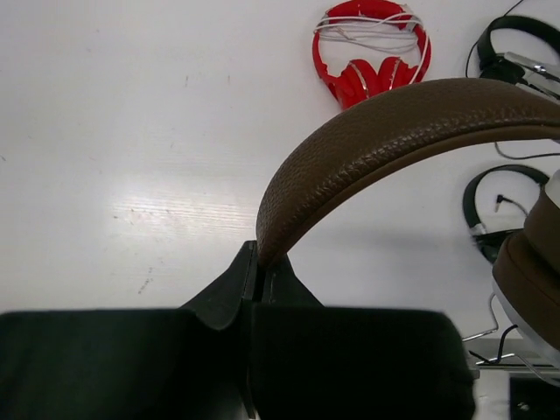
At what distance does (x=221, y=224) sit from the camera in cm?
50.6

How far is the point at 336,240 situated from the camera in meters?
0.514

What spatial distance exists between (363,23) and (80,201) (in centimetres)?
51.2

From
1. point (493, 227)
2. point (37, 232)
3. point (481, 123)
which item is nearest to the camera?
point (481, 123)

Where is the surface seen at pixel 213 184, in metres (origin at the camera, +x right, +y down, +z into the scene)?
(-0.099, -0.043, 0.510)

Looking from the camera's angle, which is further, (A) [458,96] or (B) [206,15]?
(B) [206,15]

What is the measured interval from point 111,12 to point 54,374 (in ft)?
2.082

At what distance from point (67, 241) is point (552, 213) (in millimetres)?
545

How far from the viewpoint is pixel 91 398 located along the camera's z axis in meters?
0.029

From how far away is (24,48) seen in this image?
20.01 inches

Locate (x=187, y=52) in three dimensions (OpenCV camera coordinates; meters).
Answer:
(-0.142, -0.246, 0.524)

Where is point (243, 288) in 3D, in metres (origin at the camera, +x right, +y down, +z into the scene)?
(-0.010, 0.021, 0.094)

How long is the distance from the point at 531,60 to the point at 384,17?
0.229 m

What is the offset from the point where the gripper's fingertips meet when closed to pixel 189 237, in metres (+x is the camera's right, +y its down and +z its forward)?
(-0.126, 0.019, 0.351)

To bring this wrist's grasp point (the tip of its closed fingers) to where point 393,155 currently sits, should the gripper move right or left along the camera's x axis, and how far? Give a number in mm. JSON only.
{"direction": "right", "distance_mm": 36}

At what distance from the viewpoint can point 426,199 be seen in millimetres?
529

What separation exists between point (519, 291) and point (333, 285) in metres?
0.354

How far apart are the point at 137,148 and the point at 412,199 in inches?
16.60

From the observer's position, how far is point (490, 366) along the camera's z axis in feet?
1.668

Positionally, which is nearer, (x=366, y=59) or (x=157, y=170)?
(x=157, y=170)

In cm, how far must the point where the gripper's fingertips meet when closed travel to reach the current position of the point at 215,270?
36.7

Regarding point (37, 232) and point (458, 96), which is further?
point (37, 232)

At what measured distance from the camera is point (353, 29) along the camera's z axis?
21.34 inches

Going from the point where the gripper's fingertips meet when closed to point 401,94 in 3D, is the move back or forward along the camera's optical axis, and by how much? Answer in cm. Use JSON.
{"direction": "back", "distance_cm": 4.8}

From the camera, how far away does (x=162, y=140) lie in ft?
1.675

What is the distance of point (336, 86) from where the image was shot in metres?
0.481

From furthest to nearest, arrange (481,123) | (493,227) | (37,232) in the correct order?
1. (493,227)
2. (37,232)
3. (481,123)
